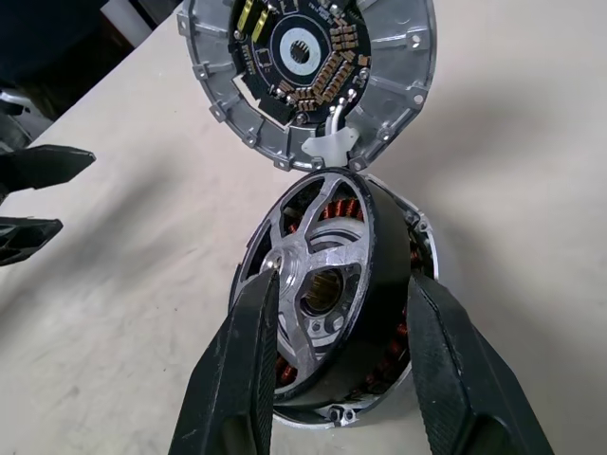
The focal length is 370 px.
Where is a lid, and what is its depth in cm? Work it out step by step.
Position in the image: (317, 81)
Edges: (202, 85), (429, 85)
Span in the image = 429 - 202 = 227 px
Actual span ≈ 8.6 cm
Depth = focal length × actual span / span in the image = 370 × 8.6 / 227 = 14.0 cm
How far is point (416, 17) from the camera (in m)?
0.112
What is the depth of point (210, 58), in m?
0.143
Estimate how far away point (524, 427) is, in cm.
5.9
